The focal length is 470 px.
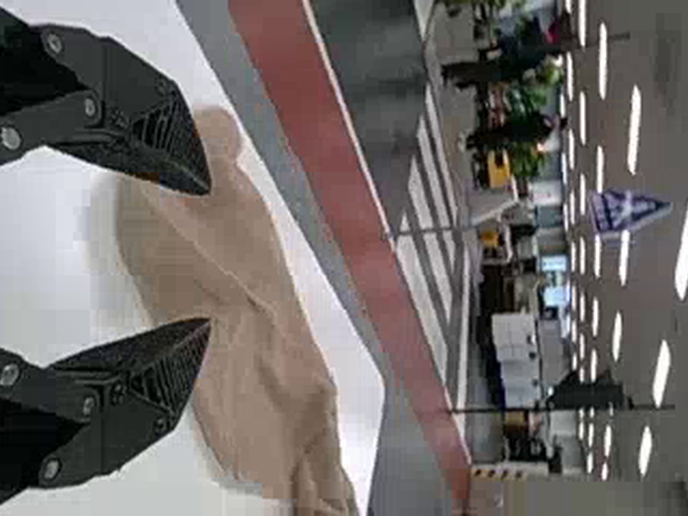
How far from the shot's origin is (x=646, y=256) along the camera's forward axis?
19.685 feet

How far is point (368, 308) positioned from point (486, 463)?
16.584 ft

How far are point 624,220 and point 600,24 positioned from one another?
20.899 feet

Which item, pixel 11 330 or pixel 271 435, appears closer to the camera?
pixel 11 330

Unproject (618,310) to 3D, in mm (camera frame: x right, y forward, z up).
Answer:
(4611, 7509, -888)

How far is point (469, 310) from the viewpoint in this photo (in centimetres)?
759.1

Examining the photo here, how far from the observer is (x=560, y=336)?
9.43 metres

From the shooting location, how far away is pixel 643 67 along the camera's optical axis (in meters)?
5.53

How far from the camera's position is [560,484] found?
19.298 feet

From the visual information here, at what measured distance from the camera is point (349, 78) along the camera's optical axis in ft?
10.94

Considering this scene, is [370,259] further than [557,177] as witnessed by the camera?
No

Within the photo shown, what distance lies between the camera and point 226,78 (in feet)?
6.28

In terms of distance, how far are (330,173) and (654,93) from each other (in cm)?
464.1

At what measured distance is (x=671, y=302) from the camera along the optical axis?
523.6cm

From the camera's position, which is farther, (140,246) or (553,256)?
(553,256)

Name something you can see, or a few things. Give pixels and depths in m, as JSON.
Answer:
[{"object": "towel", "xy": [263, 355], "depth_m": 0.528}]

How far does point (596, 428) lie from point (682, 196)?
574.6 centimetres

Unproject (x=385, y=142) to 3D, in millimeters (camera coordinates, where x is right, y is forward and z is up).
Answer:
(374, 4074, 1011)
